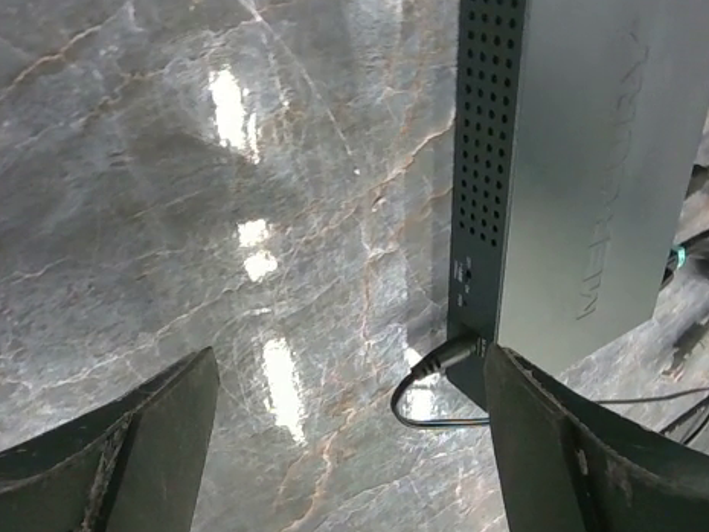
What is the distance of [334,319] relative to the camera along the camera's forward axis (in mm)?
193

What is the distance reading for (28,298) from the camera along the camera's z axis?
0.136 metres

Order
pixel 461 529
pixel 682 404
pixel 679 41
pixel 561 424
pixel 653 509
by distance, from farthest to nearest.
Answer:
pixel 682 404, pixel 461 529, pixel 679 41, pixel 561 424, pixel 653 509

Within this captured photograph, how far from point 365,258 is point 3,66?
0.356 feet

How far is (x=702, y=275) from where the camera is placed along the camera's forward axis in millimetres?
192

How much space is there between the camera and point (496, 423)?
0.453 ft

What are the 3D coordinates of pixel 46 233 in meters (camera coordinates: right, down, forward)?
(-0.068, -0.007, 0.133)

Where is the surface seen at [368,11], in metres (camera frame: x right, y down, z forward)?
(0.003, -0.064, 0.153)

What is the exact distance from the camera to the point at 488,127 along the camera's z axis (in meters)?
0.174

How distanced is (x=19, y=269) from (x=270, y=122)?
0.222ft

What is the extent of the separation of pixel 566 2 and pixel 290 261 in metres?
0.101

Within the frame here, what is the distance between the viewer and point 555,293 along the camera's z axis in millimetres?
213

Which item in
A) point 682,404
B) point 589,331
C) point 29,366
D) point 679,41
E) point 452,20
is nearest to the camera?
point 29,366

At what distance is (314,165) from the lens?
16.4cm

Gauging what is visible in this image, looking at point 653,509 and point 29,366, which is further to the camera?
point 29,366

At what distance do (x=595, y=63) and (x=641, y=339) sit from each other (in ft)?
0.690

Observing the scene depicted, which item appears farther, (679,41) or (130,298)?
(679,41)

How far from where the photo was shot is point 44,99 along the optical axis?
12.1 cm

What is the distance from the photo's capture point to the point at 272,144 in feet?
0.506

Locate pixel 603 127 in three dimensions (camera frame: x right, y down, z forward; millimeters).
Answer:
(77, -43, 187)

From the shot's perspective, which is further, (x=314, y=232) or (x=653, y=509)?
(x=314, y=232)

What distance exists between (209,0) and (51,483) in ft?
0.340

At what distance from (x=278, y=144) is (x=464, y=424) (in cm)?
16.3
